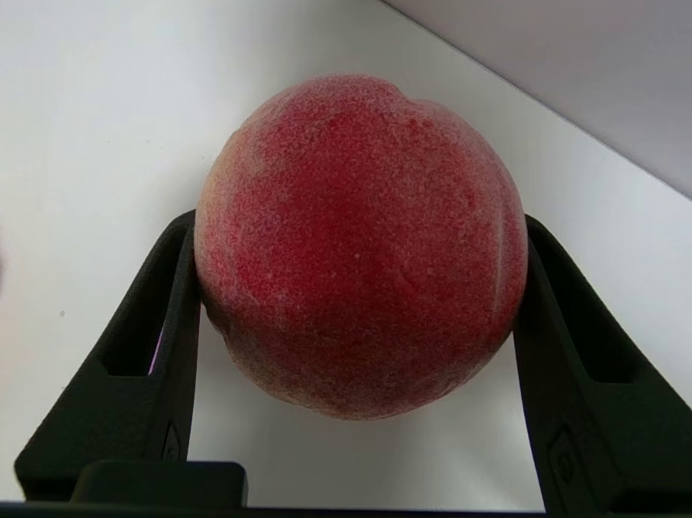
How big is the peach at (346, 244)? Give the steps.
Actual span ≈ 7.0 cm
Edge pixels: (201, 194), (518, 304)
Span in the image = sqrt((518 - 201)^2 + (304 - 194)^2) = 336 px
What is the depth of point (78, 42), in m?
0.184
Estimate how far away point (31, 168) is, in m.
0.174
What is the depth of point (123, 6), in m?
0.187
